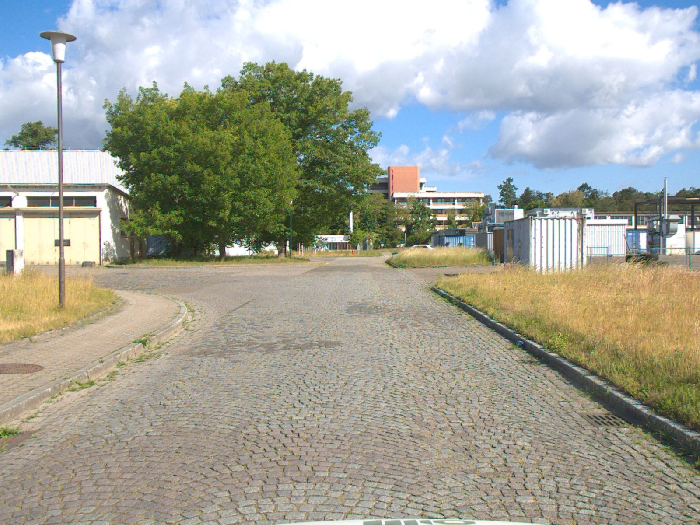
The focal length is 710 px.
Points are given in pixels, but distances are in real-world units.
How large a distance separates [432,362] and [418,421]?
287cm

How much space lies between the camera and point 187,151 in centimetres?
5144

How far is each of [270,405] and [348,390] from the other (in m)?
1.03

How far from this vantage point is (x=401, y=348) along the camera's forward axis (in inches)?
419

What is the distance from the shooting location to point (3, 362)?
30.8 feet

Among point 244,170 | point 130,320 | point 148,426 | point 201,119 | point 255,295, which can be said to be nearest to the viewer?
point 148,426

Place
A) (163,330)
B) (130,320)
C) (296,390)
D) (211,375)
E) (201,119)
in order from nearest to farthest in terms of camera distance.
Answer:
(296,390), (211,375), (163,330), (130,320), (201,119)

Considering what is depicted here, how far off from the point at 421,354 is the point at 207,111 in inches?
1770

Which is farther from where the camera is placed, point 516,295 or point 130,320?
point 516,295

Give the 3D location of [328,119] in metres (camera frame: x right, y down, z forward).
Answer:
(-2.06, -13.19, 68.54)

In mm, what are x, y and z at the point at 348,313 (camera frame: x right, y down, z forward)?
(-36, 1091, 15927)

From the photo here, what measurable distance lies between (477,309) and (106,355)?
29.4ft

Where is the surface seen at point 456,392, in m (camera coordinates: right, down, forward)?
(1.15, 1.33, 7.59)

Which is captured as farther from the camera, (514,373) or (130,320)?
(130,320)

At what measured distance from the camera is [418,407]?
6842mm

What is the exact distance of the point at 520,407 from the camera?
6.98m

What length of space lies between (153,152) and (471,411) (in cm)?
4888

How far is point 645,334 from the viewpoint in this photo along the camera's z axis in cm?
849

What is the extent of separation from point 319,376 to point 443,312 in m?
8.95

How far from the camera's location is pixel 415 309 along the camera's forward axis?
1727cm

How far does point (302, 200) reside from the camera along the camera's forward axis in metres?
65.1

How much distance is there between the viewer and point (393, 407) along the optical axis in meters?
6.81

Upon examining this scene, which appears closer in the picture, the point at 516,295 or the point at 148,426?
the point at 148,426
